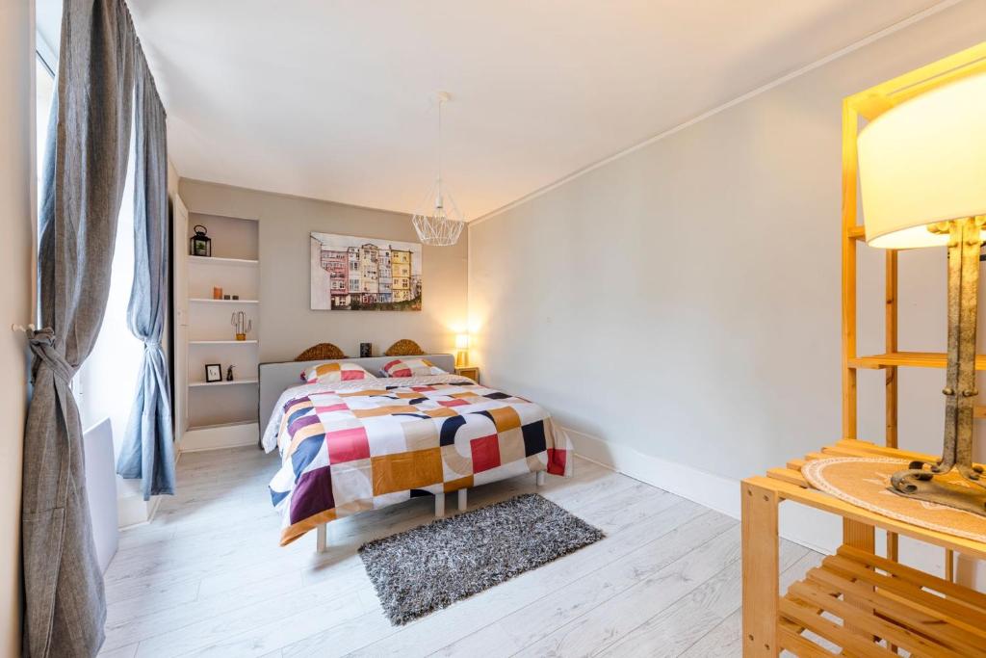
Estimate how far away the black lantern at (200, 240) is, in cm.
352.9
